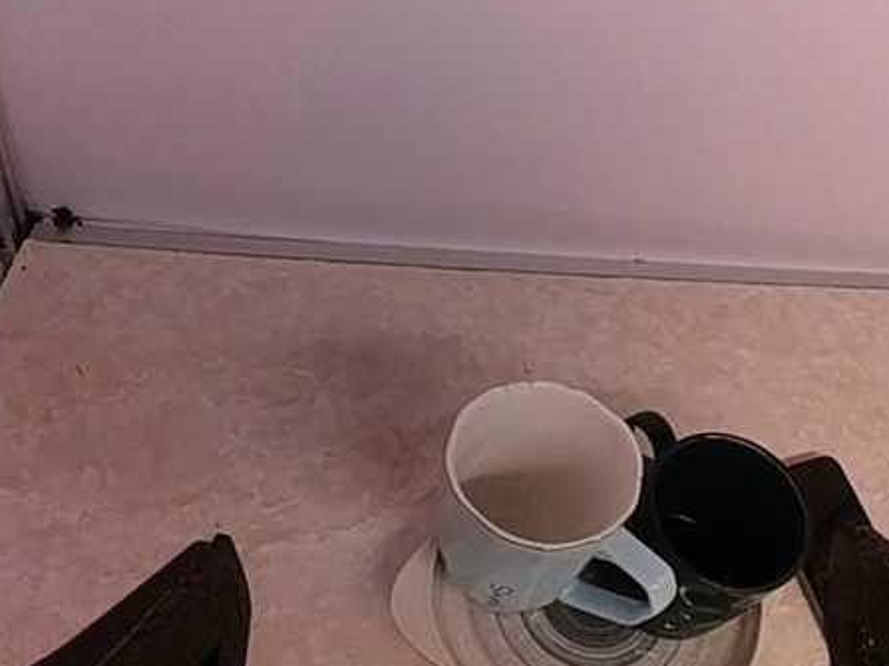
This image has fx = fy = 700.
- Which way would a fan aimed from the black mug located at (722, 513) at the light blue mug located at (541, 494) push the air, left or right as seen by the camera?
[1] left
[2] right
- 1
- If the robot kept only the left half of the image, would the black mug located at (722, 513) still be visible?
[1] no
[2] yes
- 1
